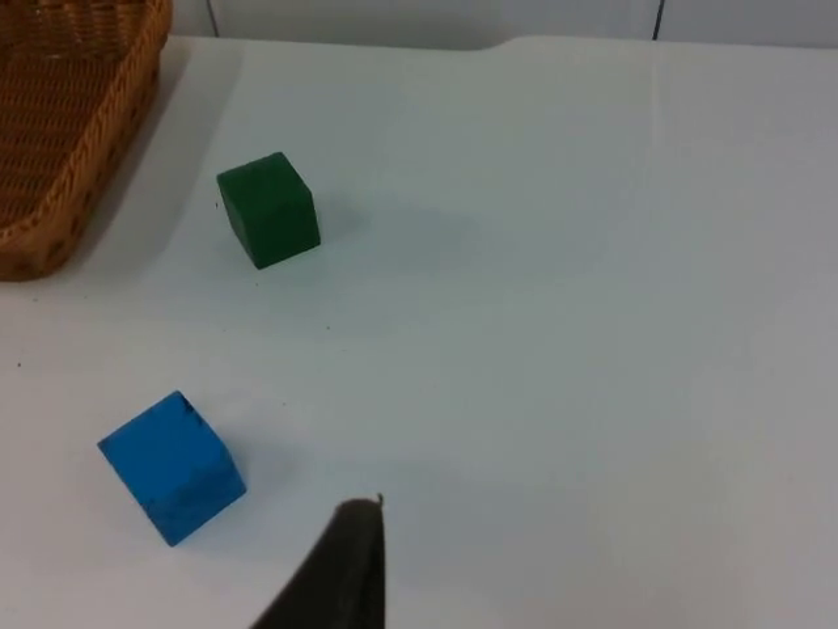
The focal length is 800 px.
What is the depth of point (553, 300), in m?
0.523
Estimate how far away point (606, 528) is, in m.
0.426
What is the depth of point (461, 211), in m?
0.577
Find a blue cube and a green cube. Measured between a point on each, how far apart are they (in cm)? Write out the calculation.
Blue cube: at (170, 465), depth: about 40.2 cm
Green cube: at (267, 209), depth: about 51.4 cm
Offset across the image: about 15.0 cm
Depth offset = 51.4 - 40.2 = 11.2 cm
Distance = sqrt(offset across the image^2 + depth offset^2) = sqrt(15.0^2 + 11.2^2) = 18.7 cm
